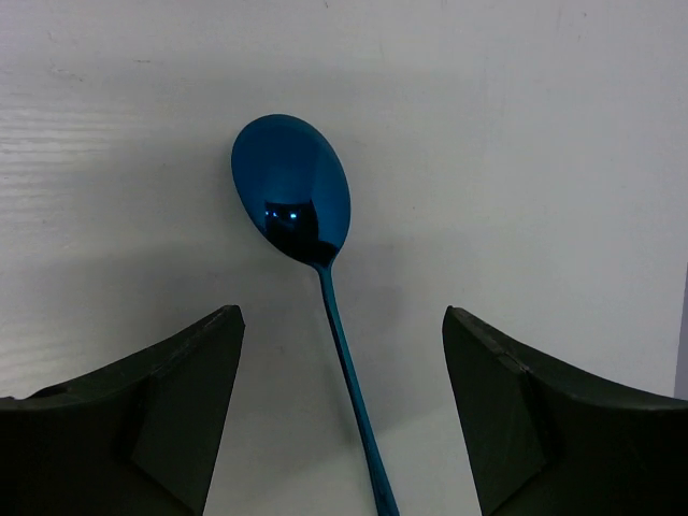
So which is further, the blue spoon near column 292, row 194 or the point at column 607, row 68? Answer: The point at column 607, row 68
What is the distance between the camera and the point at column 349, row 146 in inches? Answer: Approx. 6.6 inches
What's the camera's distance to the point at column 16, row 392 in inches? Answer: Approx. 5.0 inches
Camera distance of the point at column 139, row 443 in inches? Answer: Approx. 3.1 inches
